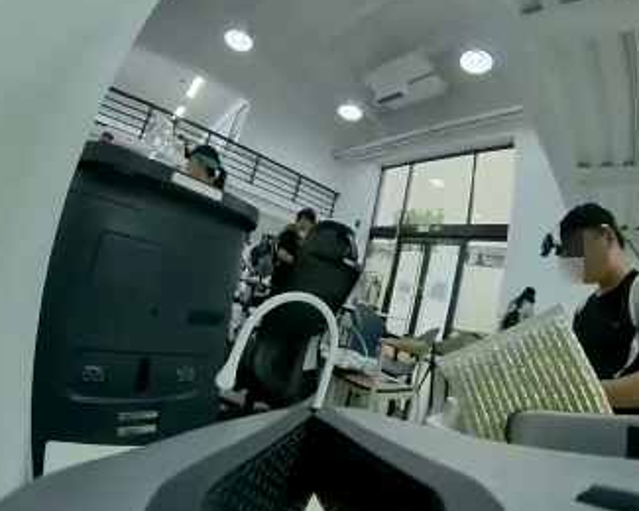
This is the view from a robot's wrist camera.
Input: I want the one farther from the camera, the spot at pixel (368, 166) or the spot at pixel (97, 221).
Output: the spot at pixel (368, 166)
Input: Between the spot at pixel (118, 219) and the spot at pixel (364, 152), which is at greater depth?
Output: the spot at pixel (364, 152)
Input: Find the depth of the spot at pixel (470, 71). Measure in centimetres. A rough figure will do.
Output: 420 cm
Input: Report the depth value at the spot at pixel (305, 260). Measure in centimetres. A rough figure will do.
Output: 115 cm
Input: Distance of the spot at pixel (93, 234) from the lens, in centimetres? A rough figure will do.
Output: 53 cm
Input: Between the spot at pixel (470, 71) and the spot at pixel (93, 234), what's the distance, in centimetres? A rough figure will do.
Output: 562 cm
